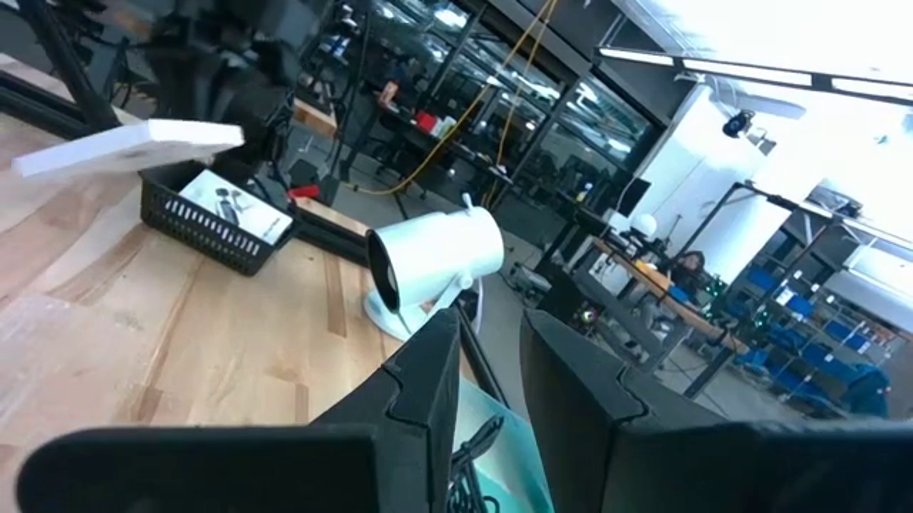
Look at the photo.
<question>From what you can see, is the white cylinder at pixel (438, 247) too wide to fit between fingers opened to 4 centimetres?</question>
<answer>yep</answer>
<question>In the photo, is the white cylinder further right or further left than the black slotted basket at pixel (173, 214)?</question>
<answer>right</answer>
